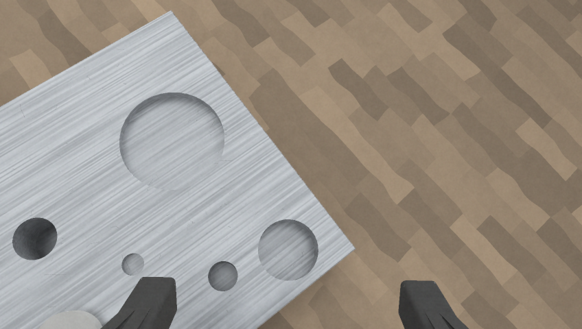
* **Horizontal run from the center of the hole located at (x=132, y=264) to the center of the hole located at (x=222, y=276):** 4 centimeters
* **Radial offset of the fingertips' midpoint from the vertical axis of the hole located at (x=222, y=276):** 2 centimeters
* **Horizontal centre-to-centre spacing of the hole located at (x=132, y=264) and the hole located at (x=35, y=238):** 5 centimeters
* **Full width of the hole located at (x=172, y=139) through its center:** 5 centimeters
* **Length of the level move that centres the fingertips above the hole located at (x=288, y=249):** 2 centimeters
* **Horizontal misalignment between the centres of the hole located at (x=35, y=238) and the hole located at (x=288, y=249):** 12 centimeters
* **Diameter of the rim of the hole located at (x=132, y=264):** 1 centimeter
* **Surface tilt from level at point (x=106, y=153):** 0°
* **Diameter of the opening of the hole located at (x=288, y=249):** 3 centimeters
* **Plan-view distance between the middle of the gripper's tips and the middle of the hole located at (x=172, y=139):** 9 centimeters
